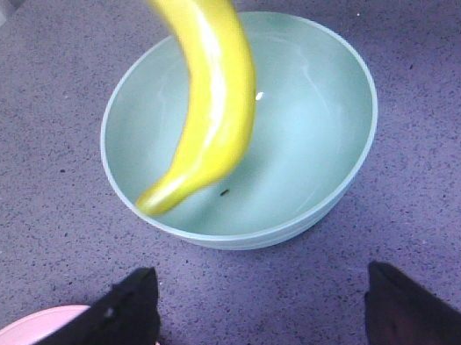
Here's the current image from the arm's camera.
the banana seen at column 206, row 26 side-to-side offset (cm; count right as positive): -2
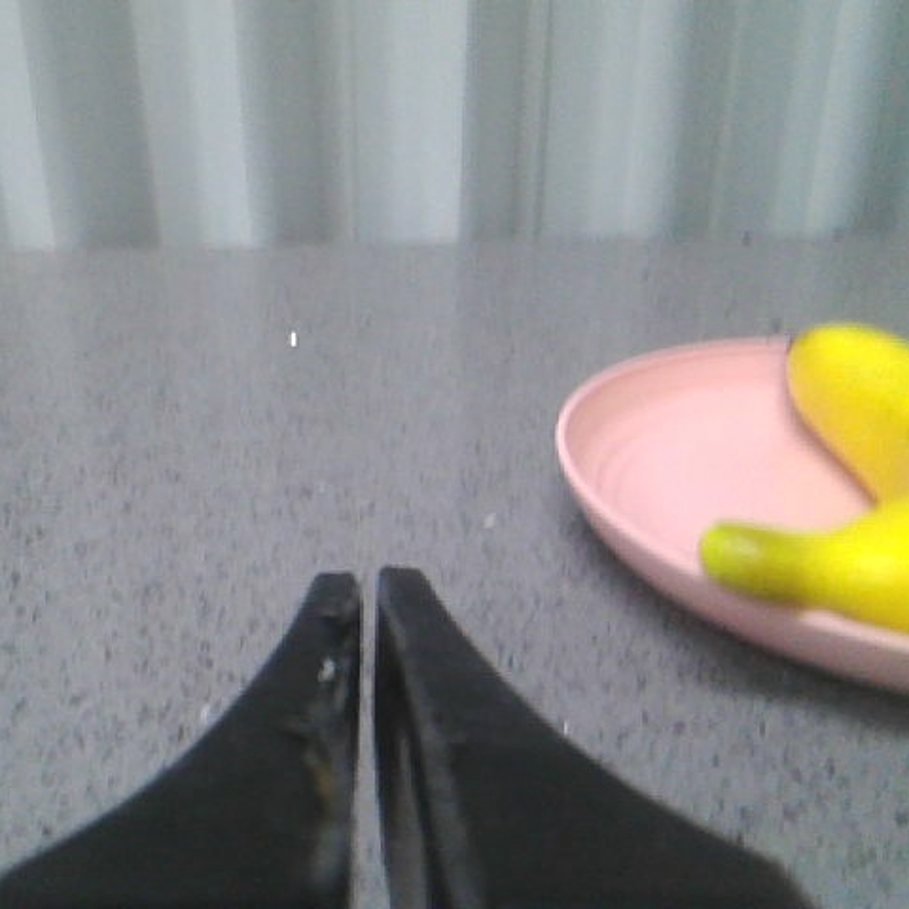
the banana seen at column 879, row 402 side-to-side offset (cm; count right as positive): +17
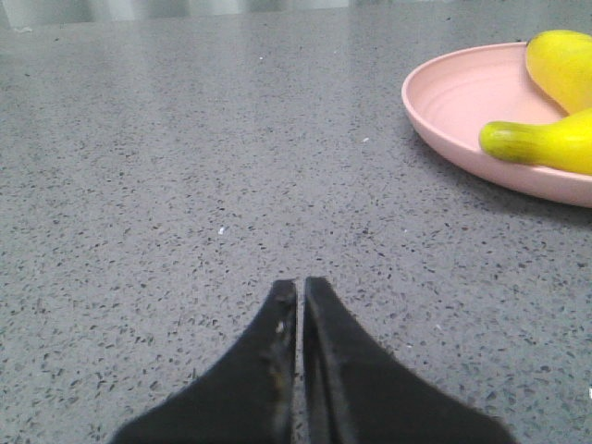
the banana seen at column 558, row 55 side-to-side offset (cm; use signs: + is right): +17
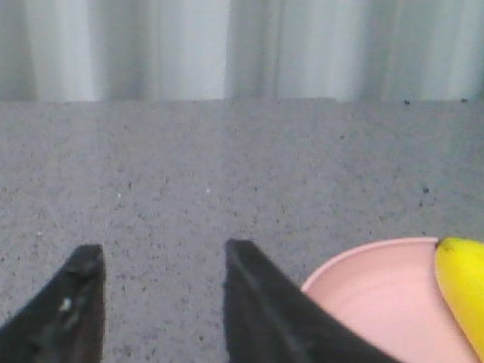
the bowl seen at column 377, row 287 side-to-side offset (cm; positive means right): +14
